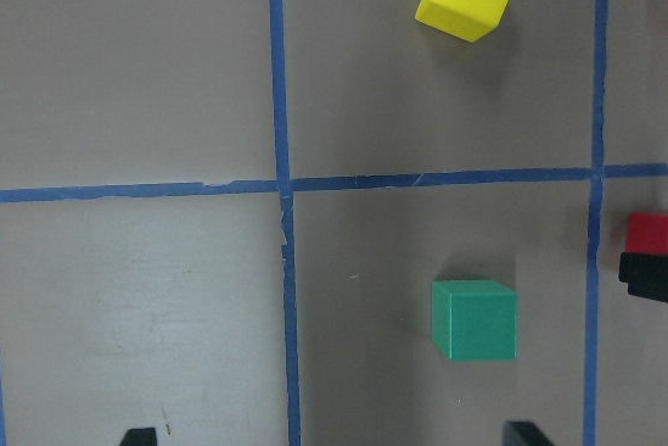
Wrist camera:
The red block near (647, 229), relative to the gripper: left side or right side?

Right, judging by the image.

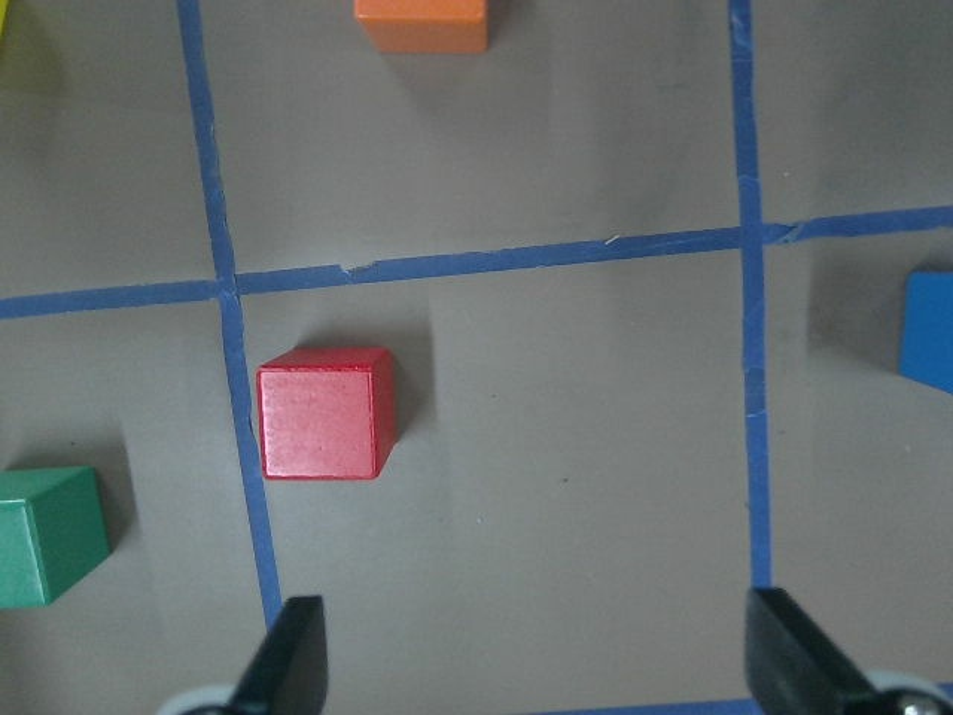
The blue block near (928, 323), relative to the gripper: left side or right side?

Right, judging by the image.

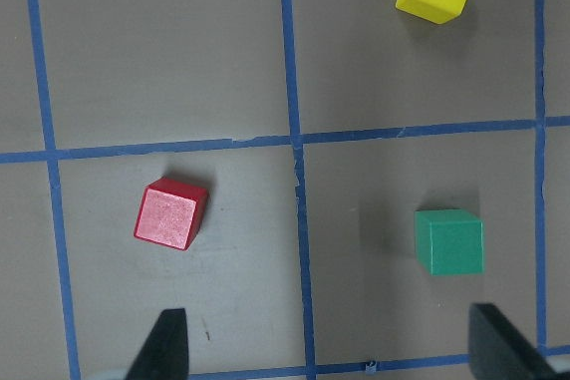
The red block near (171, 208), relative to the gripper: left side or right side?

Left, judging by the image.

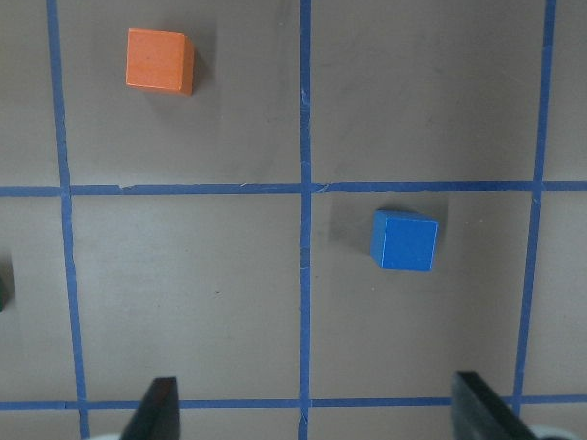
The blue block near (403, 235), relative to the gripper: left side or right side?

Right, judging by the image.

